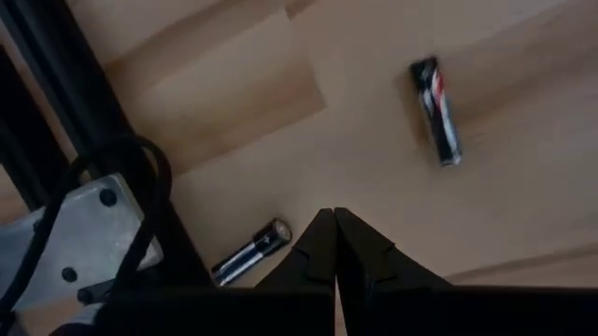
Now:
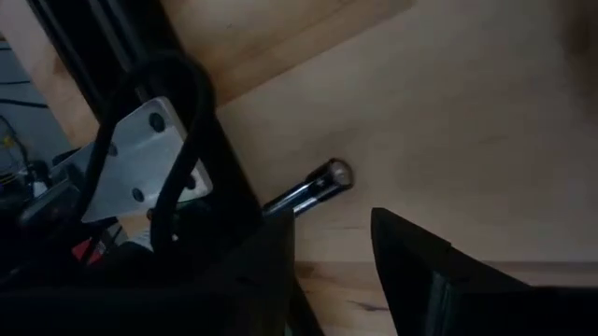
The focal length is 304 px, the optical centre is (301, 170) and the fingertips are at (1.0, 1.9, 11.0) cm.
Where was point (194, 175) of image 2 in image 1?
[149, 245]
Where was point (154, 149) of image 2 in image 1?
[103, 223]
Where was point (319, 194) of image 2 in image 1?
[265, 250]
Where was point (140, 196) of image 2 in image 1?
[72, 275]
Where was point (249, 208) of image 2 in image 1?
[195, 270]
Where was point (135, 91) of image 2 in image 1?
[85, 169]
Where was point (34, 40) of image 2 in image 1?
out of view
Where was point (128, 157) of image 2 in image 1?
[72, 231]
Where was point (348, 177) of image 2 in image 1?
[288, 233]
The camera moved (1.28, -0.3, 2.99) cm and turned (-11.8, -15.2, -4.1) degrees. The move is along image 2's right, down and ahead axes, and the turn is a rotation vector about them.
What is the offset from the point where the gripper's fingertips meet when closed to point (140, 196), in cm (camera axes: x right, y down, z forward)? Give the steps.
In image 1: (72, 275)
Lens distortion: small
Corrected for the turn = (72, 275) rotated by (11.8, 15.2, 4.1) degrees = (182, 188)
Disparity in x = 182 − 140 = 42 px
Pixels from centre = 182 − 301 = -119 px
Depth = (focal length × move right − pixels from centre × move ahead) ÷ disparity = (304 × 1.28 − (-119) × 2.99) ÷ 42 = (389.12 − (-355.81)) ÷ 42 = 744.93 ÷ 42 = 17.7 cm
Right of the camera = (x − centre x) × depth ÷ focal length = (140 − 301) × 17.7 ÷ 304 = -9.4 cm
Down from the camera = (y − centre y) × depth ÷ focal length = (196 − 170) × 17.7 ÷ 304 = 1.5 cm
Offset = (right, down, depth) − fingertips = (-9.4, 1.5, 17.7) − (1.0, 1.9, 11.0) = (-10.4, -0.4, 6.7) cm
Between the fingers? no
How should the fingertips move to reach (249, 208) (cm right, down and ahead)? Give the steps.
In image 1: (195, 270)
Lens distortion: small
Corrected for the turn = (195, 270) rotated by (11.8, 15.2, 4.1) degrees = (278, 196)
Disparity in x = 278 − 249 = 29 px
Pixels from centre = 278 − 301 = -23 px
Depth = (focal length × move right − pixels from centre × move ahead) ÷ disparity = (304 × 1.28 − (-23) × 2.99) ÷ 29 = (389.12 − (-68.77)) ÷ 29 = 457.89 ÷ 29 = 15.8 cm
Right of the camera = (x − centre x) × depth ÷ focal length = (249 − 301) × 15.8 ÷ 304 = -2.7 cm
Down from the camera = (y − centre y) × depth ÷ focal length = (208 − 170) × 15.8 ÷ 304 = 2.0 cm
Offset = (right, down, depth) − fingertips = (-2.7, 2.0, 15.8) − (1.0, 1.9, 11.0) = (-3.7, 0.1, 4.8) cm
Between the fingers? no
